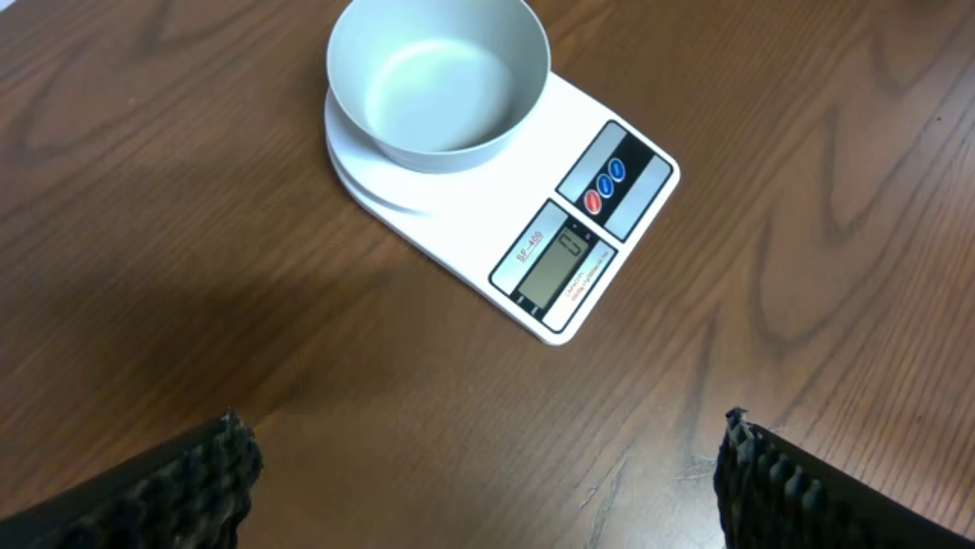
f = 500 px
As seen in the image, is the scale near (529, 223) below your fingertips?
No.

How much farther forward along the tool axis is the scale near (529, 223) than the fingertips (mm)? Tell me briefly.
Looks like 220 millimetres.

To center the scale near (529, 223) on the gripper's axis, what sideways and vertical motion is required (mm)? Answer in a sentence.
You'd move 24 millimetres to the right and 35 millimetres down.

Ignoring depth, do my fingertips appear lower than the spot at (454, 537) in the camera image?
No.

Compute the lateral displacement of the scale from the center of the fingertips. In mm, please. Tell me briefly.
Estimate: 24 millimetres to the right.

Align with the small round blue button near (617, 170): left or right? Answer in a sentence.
I'm going with right.

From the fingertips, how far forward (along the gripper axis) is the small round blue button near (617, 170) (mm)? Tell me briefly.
251 millimetres forward.

